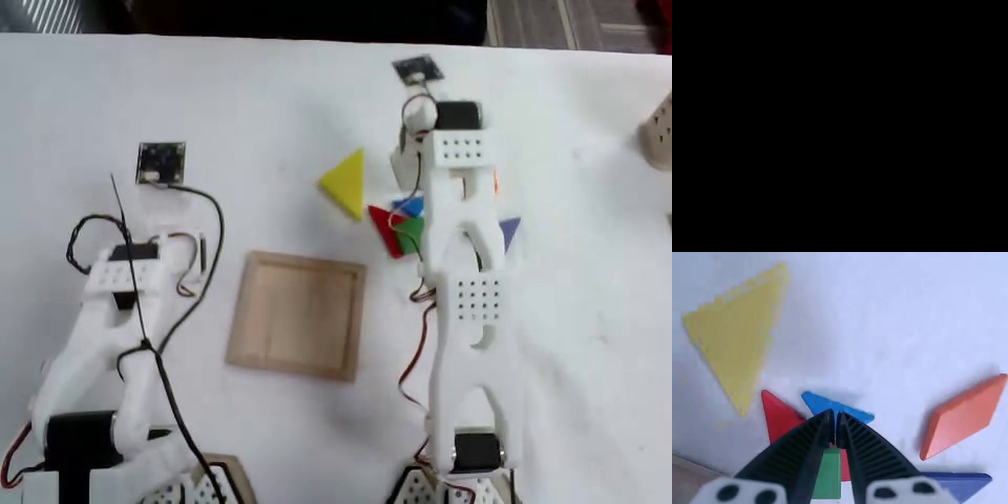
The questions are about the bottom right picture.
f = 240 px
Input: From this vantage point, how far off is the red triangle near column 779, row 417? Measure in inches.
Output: 6.5 in
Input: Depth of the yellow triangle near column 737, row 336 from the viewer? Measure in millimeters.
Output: 162 mm
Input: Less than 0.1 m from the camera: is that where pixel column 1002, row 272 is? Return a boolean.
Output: False
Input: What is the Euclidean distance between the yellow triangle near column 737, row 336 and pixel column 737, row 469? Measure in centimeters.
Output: 10.4 cm
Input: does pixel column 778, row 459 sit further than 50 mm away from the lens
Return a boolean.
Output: True
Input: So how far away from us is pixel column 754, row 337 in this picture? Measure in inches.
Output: 6.4 in
